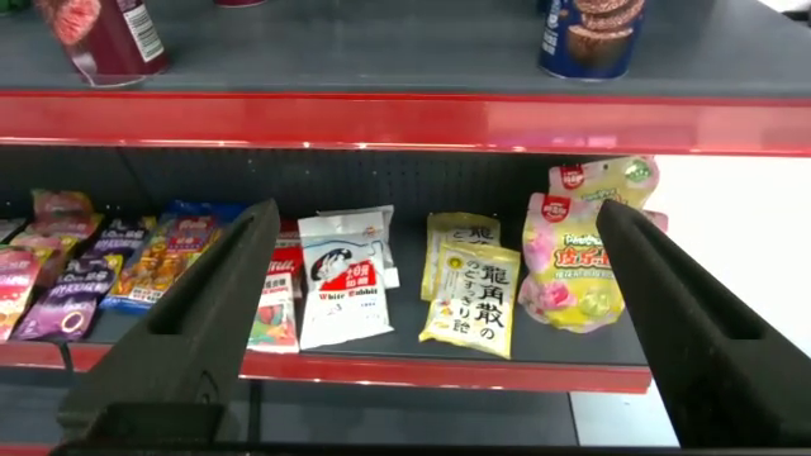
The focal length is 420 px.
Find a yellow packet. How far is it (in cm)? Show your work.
Location: (469, 322)
Edge pixels: (436, 289), (512, 304)
Span in the image = √((512 - 436)² + (304 - 289)²) = 77 px
Physical span ≈ 11.8 cm
Depth = focal length × physical span / span in the image = 420 × 11.8 / 77 = 64.4 cm
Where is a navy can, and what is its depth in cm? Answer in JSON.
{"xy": [592, 25], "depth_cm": 28.2}
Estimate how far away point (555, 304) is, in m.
0.610
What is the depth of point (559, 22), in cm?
29.1
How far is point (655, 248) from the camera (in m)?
0.105
